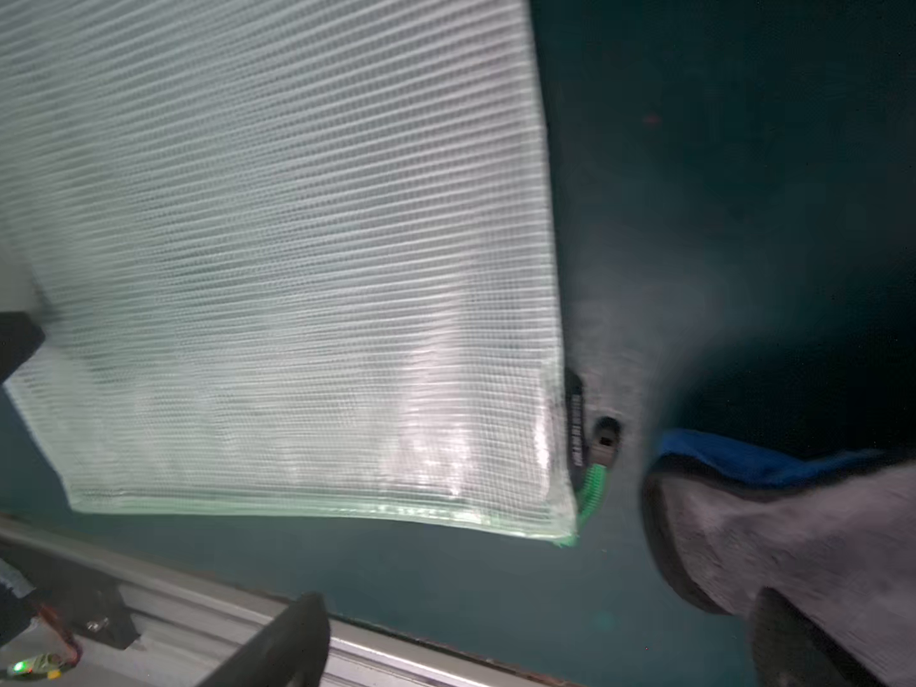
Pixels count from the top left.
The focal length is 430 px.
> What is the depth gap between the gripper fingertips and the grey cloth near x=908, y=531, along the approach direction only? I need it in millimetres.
Roughly 39 millimetres
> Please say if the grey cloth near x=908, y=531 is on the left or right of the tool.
Right
